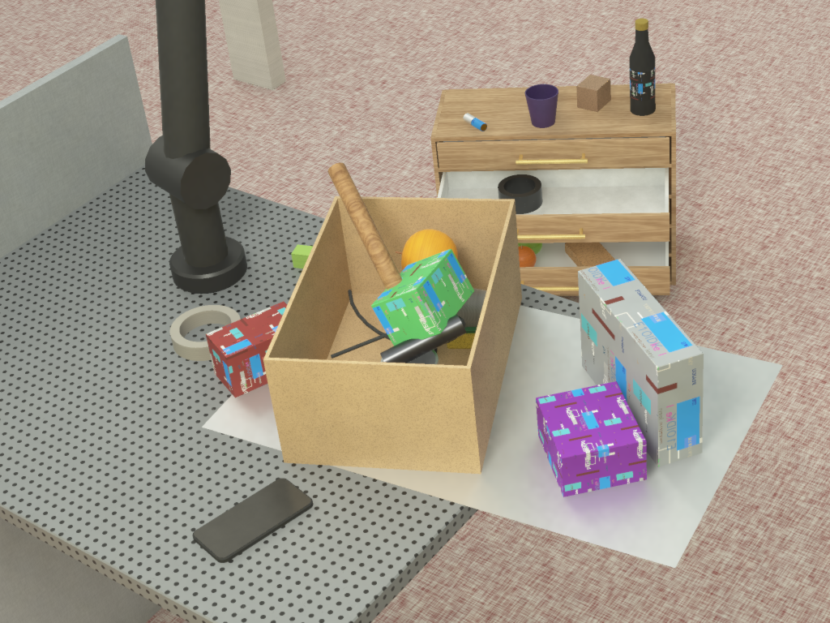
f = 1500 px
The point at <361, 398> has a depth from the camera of 1.87 m.
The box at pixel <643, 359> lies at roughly 1.82 m from the camera.
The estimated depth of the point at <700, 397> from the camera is 1.84 m.
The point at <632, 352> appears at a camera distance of 1.85 m.
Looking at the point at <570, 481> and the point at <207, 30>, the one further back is the point at <207, 30>.
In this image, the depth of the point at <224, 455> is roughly 1.98 m.
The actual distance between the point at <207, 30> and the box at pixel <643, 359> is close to 3.72 m.
